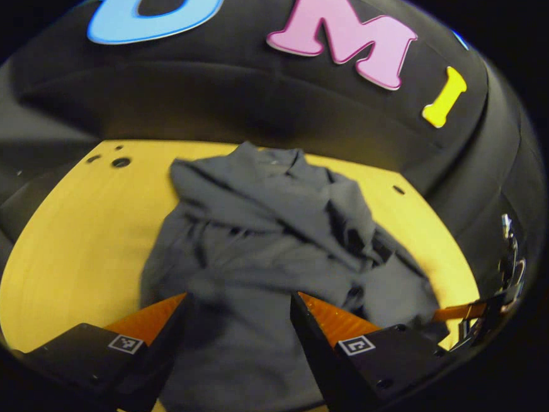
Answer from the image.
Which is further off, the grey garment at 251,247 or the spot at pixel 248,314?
The farther one is the grey garment at 251,247.

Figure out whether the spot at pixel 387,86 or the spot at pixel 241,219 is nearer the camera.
I'd say the spot at pixel 241,219.

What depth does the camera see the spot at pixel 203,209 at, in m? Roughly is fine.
Around 0.27 meters.

